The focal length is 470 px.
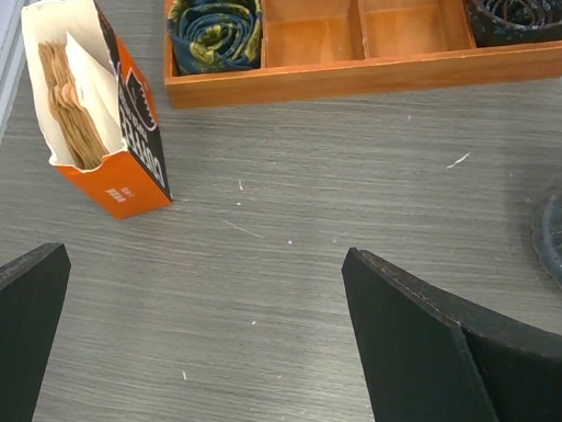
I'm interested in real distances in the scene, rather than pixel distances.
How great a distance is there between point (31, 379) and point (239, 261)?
0.29 m

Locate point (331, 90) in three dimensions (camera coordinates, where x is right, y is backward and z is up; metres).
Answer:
(0.043, -0.433, 0.108)

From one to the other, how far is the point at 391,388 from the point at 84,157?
282 millimetres

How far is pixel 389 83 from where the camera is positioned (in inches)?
17.02

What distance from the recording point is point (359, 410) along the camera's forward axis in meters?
0.37

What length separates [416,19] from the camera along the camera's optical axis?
0.46 meters

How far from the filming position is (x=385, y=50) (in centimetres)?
45.4

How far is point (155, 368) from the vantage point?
0.37 metres

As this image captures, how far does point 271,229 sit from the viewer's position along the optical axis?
408mm

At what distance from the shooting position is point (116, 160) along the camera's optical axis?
297 mm

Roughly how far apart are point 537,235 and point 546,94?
0.443 ft

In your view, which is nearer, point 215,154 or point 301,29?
point 215,154

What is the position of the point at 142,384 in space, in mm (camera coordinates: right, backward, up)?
(-111, -371, -140)

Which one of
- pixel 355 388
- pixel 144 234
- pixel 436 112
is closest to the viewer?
pixel 355 388

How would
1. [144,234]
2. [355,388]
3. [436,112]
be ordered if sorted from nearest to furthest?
[355,388]
[144,234]
[436,112]

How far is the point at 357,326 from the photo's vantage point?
0.465 feet

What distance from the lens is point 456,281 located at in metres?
0.40

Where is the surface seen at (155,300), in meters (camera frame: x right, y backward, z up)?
(-0.107, -0.390, -0.076)

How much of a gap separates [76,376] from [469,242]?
1.111 feet

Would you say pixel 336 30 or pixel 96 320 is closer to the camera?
pixel 96 320

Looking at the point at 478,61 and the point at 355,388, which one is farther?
the point at 478,61

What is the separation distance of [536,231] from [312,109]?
20.4 centimetres

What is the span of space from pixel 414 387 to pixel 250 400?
290 millimetres
